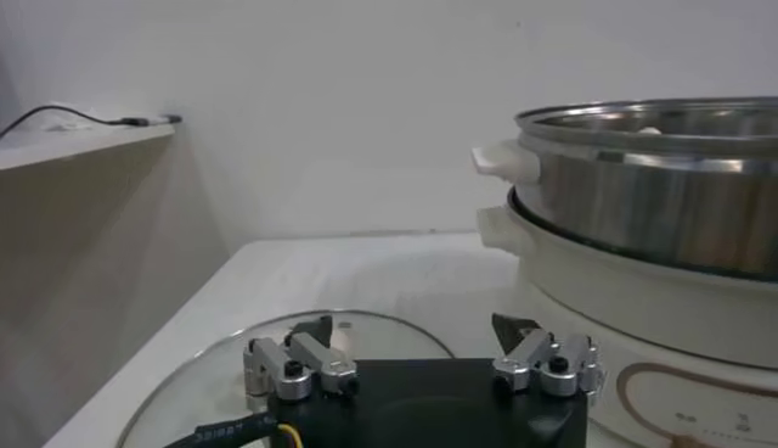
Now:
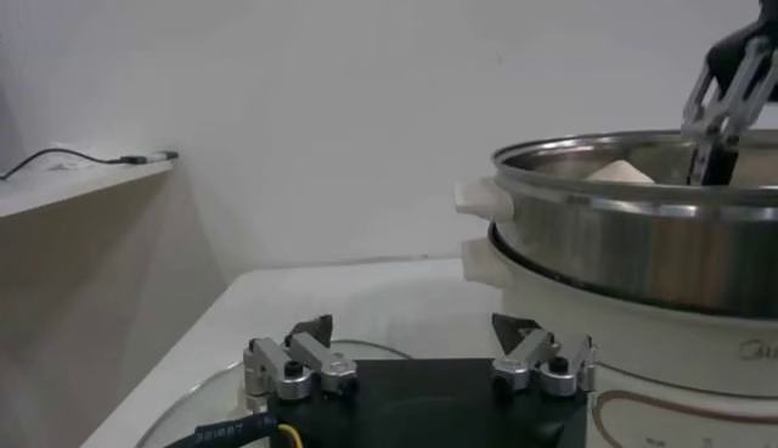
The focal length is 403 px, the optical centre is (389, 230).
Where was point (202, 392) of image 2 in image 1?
[205, 358]
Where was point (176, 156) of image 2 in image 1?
[179, 120]
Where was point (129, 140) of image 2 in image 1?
[130, 103]
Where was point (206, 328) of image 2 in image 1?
[208, 296]
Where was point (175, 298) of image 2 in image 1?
[177, 268]
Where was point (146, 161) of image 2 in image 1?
[148, 123]
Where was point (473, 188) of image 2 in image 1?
[494, 149]
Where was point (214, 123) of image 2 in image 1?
[219, 86]
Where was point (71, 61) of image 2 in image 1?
[68, 16]
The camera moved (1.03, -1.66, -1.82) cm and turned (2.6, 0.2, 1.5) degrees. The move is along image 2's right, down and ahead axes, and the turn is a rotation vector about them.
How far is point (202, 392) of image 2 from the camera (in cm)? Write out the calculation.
Same point in image 1: (205, 358)
Lens distortion: small
With the camera's turn undone = (205, 358) rotated by (-2.6, -0.2, -1.5) degrees = (204, 384)
Parallax in y = 384 - 392 = -8 px, too small to triangulate
Estimated depth ~ 43.3 cm
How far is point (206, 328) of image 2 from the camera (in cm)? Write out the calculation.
Same point in image 1: (208, 296)
Lens distortion: small
With the camera's turn undone = (208, 296) rotated by (-2.6, -0.2, -1.5) degrees = (207, 320)
Parallax in y = 320 - 328 = -8 px, too small to triangulate
Estimated depth ~ 57.0 cm
